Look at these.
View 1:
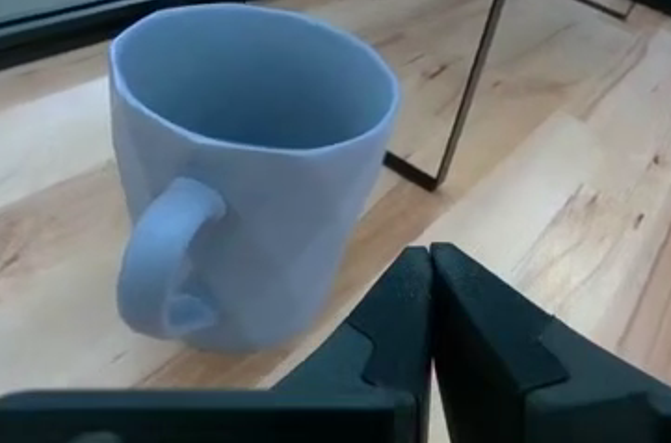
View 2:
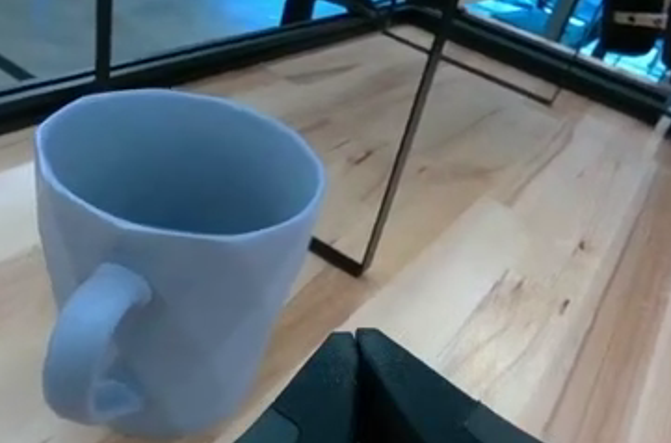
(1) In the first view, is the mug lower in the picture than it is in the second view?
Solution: No
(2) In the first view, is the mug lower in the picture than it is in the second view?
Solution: No
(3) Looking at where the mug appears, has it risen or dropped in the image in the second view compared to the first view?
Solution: Dropped
